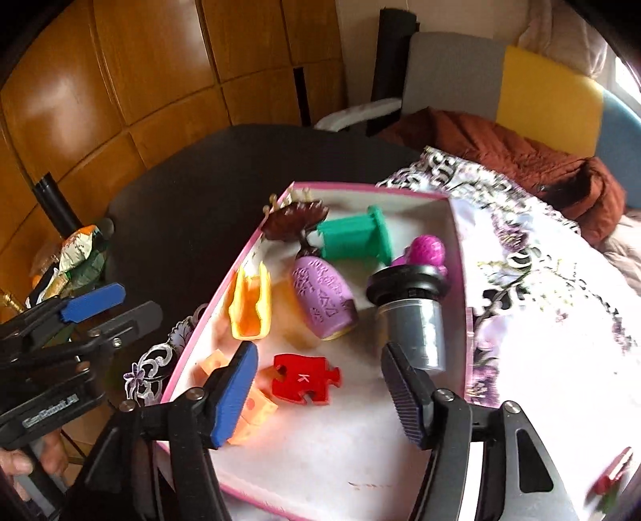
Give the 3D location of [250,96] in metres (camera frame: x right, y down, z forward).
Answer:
(-0.286, -0.762, 0.784)

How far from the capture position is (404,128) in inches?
25.38

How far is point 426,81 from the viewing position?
2.035 ft

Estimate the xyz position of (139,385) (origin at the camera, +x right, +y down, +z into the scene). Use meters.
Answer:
(-0.169, 0.099, 0.170)

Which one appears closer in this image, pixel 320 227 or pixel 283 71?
pixel 320 227

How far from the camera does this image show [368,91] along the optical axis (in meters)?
1.041

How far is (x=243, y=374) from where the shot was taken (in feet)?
0.313

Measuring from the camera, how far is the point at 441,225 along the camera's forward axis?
237 millimetres

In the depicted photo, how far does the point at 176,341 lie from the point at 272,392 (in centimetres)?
11.3

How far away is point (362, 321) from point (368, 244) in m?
0.067

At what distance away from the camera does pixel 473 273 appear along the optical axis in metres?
0.207

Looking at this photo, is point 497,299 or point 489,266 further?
point 489,266

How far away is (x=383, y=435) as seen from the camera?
0.436ft

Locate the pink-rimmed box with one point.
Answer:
[257, 241]

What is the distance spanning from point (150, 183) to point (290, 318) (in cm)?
57.1

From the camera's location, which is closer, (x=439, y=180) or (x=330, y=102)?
(x=439, y=180)

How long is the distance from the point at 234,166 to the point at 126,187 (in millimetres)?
431

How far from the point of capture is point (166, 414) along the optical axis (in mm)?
64
